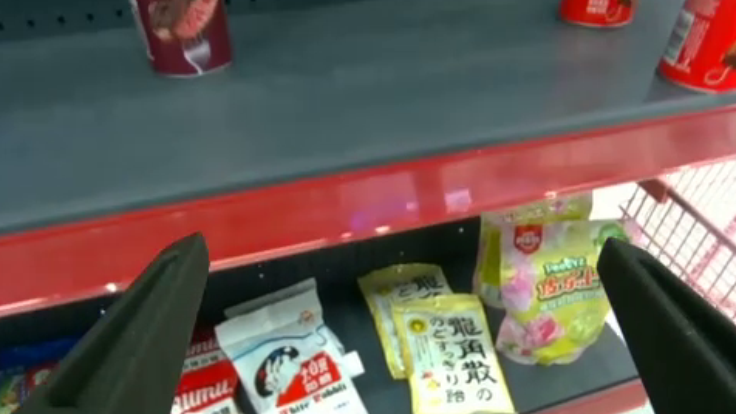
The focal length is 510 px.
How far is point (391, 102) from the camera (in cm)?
35.0
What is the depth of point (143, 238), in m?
0.28
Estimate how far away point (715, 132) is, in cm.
35.8
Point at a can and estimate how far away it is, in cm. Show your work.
Position in the image: (181, 22)
Endpoints: (142, 35), (226, 22)
Apparent span = sqrt((226 - 142)^2 + (35 - 22)^2) = 85 px
Real span ≈ 6.3 cm
Depth = focal length * real span / apparent span = 510 * 6.3 / 85 = 37.8 cm
